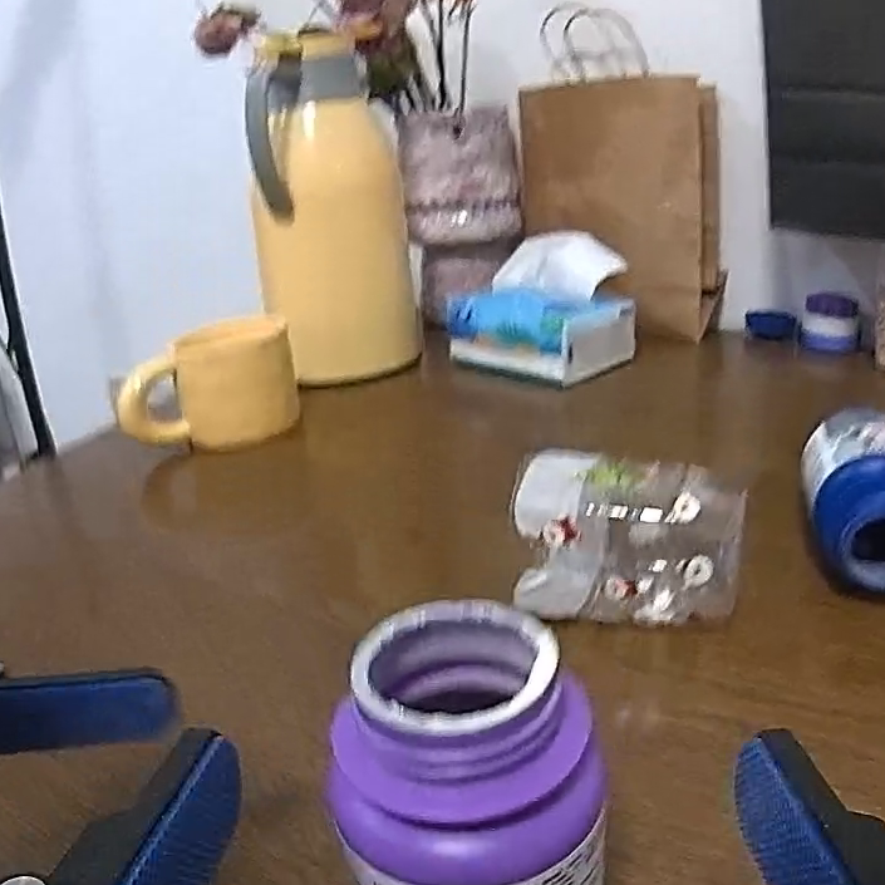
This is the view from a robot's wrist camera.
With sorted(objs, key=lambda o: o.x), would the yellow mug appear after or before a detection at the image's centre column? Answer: before
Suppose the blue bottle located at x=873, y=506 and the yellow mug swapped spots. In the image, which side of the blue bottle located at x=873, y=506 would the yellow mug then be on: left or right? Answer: right
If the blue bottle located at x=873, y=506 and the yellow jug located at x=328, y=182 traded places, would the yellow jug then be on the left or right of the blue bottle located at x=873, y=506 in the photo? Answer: right
